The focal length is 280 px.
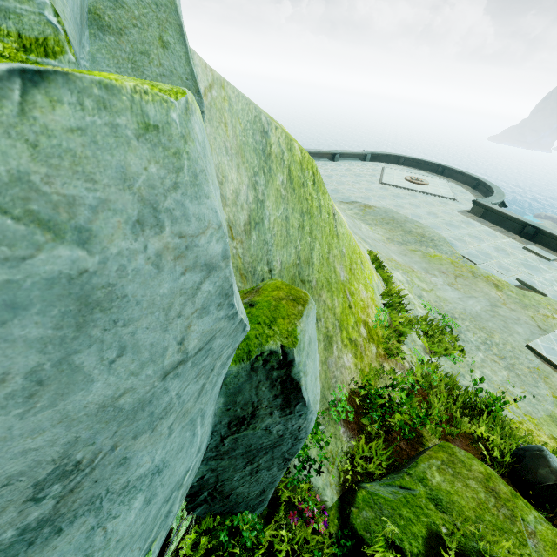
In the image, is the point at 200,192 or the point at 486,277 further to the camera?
the point at 486,277

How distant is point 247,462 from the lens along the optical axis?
283cm

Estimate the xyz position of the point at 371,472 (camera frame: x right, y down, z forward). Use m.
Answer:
(1.44, 3.01, 4.33)

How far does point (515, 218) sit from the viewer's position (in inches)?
651

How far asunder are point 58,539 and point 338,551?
12.3ft

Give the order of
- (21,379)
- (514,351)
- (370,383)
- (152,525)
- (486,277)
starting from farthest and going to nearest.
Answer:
(486,277), (514,351), (370,383), (152,525), (21,379)

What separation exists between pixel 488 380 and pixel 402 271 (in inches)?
158

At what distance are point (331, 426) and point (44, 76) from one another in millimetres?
5015

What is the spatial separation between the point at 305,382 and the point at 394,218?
1446 cm

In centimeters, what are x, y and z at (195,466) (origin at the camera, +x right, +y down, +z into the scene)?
(-66, 148, 220)

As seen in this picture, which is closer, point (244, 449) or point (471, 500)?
point (244, 449)

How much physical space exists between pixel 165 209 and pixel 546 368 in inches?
405

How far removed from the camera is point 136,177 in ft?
2.68

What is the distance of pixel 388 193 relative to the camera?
19.9m

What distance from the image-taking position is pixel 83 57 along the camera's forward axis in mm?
1458

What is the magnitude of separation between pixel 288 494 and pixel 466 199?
24.2m

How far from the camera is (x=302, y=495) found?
382 cm

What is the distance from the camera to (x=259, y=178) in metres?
3.67

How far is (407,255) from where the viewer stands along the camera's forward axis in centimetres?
1149

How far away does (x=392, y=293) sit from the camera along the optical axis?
6.41 meters

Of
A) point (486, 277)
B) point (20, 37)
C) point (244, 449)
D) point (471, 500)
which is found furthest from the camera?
point (486, 277)

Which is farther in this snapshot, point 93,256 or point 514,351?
point 514,351

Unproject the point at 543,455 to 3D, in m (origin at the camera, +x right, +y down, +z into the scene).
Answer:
(3.80, 2.54, 3.99)
